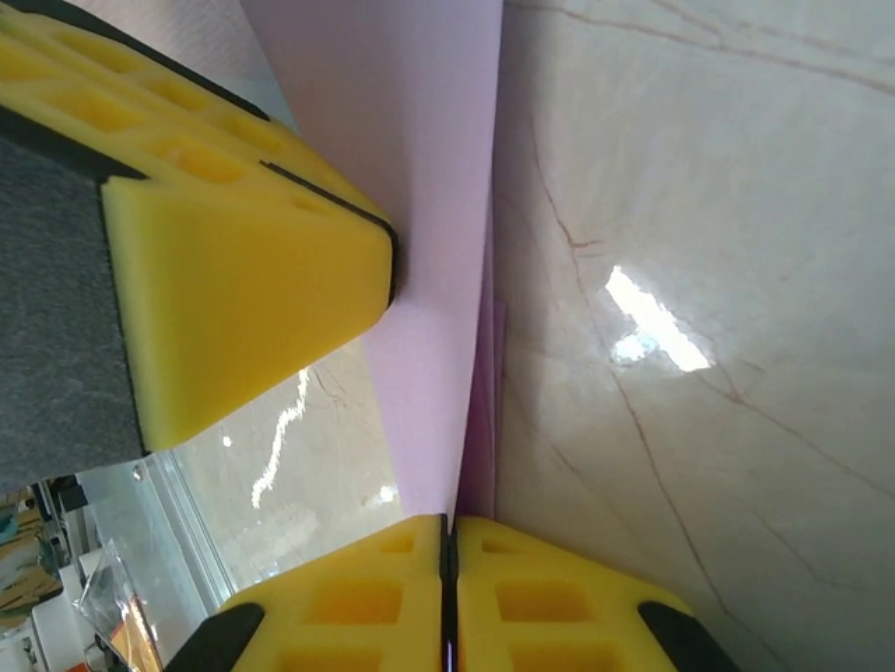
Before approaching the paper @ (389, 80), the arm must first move 9 mm to the left and 71 mm up.
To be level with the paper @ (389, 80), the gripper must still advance 19 mm.
